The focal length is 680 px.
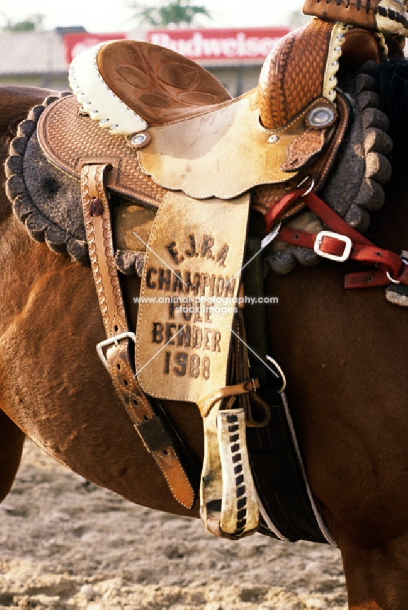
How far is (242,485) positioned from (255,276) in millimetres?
467

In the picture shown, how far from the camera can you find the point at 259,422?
1.53 meters

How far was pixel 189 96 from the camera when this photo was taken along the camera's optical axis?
205cm

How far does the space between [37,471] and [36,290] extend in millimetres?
2730

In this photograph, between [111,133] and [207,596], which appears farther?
[207,596]

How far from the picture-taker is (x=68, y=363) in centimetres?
171

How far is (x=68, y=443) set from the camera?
1.79m

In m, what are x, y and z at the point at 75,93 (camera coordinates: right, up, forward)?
(-0.34, 0.57, 1.82)

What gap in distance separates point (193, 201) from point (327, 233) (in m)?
0.34

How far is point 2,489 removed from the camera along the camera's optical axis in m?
2.36

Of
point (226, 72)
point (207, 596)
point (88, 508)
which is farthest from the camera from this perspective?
point (226, 72)

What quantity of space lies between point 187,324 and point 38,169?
23.5 inches

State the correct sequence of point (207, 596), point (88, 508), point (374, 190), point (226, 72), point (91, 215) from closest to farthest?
1. point (374, 190)
2. point (91, 215)
3. point (207, 596)
4. point (88, 508)
5. point (226, 72)

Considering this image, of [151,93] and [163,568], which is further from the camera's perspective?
[163,568]

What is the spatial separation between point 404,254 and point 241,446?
54cm

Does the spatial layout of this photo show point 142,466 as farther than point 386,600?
Yes

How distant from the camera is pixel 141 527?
3482 millimetres

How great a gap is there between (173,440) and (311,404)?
1.19 ft

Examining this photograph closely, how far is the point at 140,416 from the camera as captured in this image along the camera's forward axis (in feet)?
5.40

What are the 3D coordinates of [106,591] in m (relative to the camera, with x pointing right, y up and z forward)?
(-0.41, -1.21, 2.88)

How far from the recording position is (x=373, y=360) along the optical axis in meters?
1.40

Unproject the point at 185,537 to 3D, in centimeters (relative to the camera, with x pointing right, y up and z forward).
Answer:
(-9, -115, 336)

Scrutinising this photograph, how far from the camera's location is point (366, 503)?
1.46m
